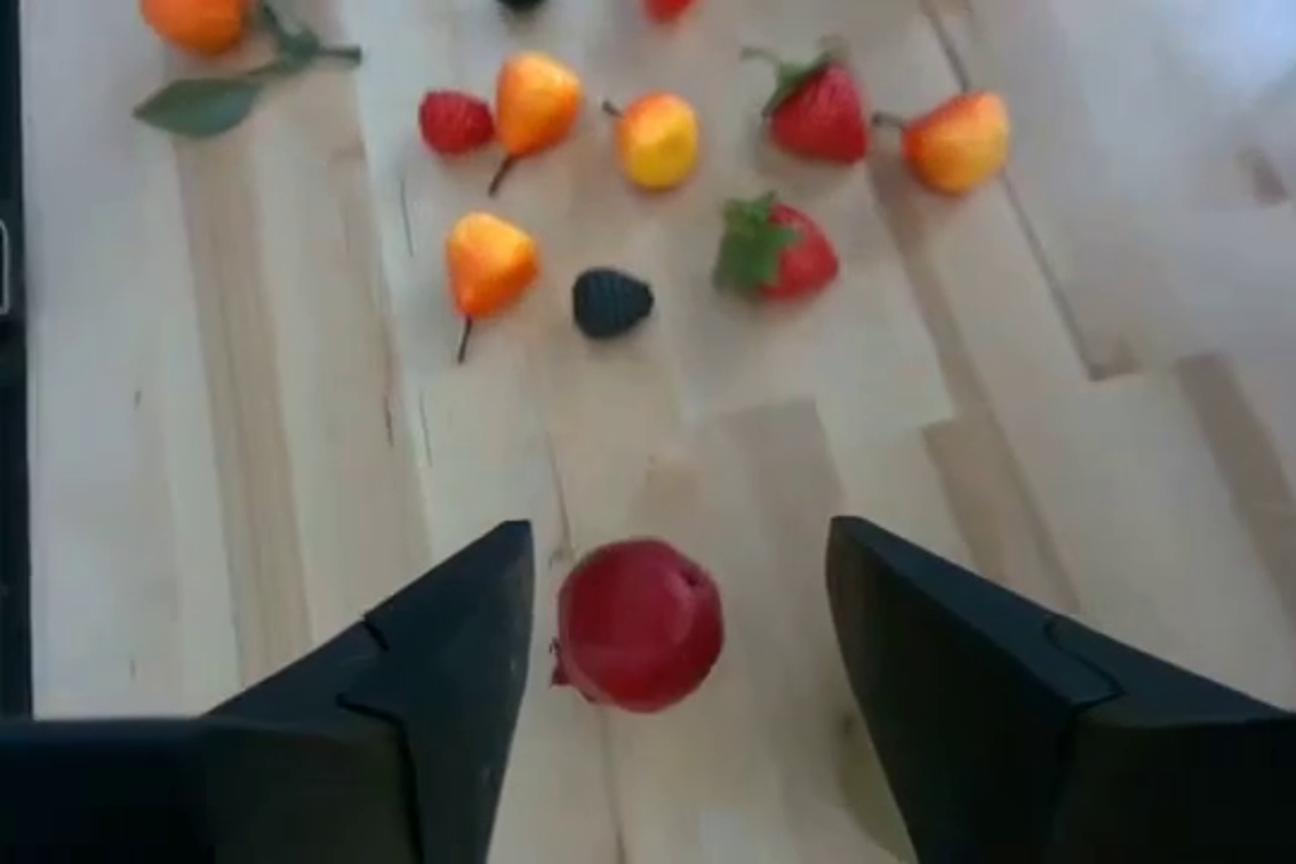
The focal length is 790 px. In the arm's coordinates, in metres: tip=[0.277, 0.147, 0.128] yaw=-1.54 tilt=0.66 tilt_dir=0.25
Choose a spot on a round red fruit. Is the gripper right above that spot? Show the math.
Round red fruit: pixel (639, 627)
Going straight down, the gripper lands at: (733, 609)
Offset right in the picture ≈ -0.023 m
Offset up in the picture ≈ -0.006 m
Picture right, in the arm's axes = (cos(yaw), sin(yaw)) = (cos(-1.54), sin(-1.54)) = (0.031, -1.000)
Picture up, in the arm's axes = (-sin(yaw), cos(yaw)) = (1.000, 0.031)
Move = offset right × picture right + offset up × picture up = -0.023 × (0.031, -1.000) + (-0.006) × (1.000, 0.031) = (-0.007, 0.023) m
New position = tip + move = (0.277, 0.147) + (-0.007, 0.023) = (0.270, 0.170) m
Length of the move = √((-0.007)² + 0.023²) = 0.024 m
Lined up (within 0.02 m)? 0.024 ≥ 0.02, so no
